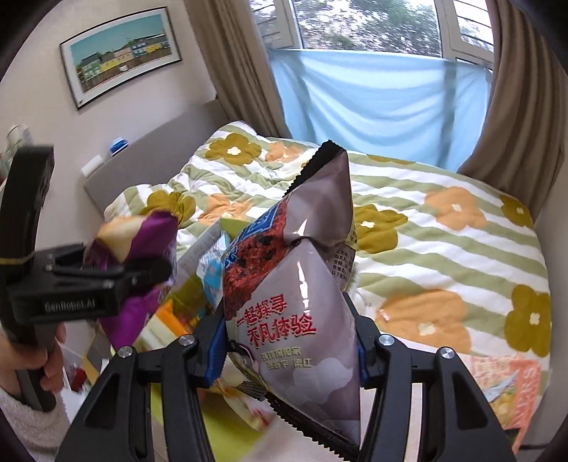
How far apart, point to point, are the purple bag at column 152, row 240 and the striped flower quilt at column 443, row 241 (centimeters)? 63.3cm
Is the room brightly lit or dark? Brightly lit by daylight
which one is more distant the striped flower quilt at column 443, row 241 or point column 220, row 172 point column 220, row 172
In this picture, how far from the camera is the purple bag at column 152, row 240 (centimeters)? 13.6cm
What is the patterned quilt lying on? The patterned quilt is lying on the bed.
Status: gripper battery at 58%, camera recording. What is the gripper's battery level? The gripper's battery level is 58%.
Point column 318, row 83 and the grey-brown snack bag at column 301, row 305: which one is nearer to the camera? the grey-brown snack bag at column 301, row 305
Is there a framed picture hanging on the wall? Yes, a framed picture hangs on the wall.
